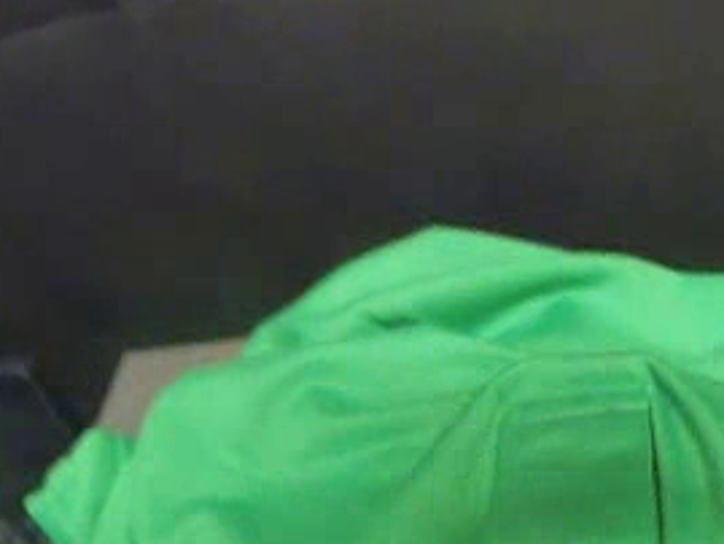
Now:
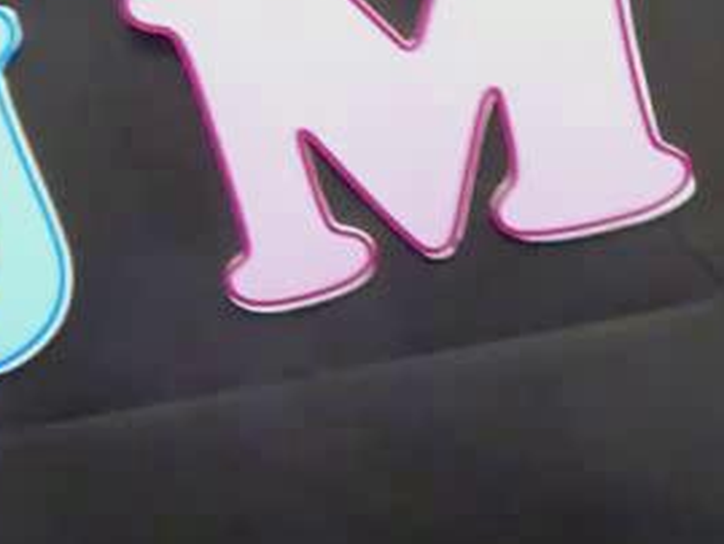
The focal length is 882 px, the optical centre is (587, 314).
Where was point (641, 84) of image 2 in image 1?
out of view
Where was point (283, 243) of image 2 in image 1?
out of view
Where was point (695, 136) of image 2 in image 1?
out of view
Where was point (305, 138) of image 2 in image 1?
out of view
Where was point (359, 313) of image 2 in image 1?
out of view
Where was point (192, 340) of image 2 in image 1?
out of view
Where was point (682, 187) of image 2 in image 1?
out of view
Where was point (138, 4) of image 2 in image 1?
out of view
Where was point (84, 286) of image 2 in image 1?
out of view
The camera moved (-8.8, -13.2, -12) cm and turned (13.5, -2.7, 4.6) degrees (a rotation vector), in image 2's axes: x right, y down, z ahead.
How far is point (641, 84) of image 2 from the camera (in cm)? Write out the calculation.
Match in image 1: out of view, so can't triangulate
Estimated depth ≈ 60.8 cm
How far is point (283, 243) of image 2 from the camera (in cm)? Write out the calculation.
Match in image 1: out of view, so can't triangulate
Estimated depth ≈ 61.4 cm
